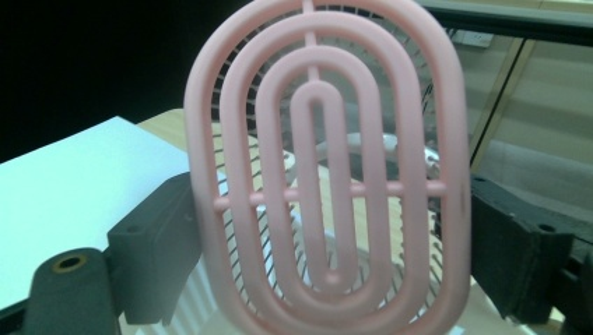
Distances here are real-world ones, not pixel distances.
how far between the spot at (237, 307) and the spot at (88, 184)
32.5 cm
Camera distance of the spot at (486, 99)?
109.8 cm
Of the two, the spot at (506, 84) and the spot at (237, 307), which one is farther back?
the spot at (506, 84)
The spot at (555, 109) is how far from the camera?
100.7 cm
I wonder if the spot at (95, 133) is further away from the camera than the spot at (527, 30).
no
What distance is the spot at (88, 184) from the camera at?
32.6 cm
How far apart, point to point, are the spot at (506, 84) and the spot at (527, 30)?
39.0 cm
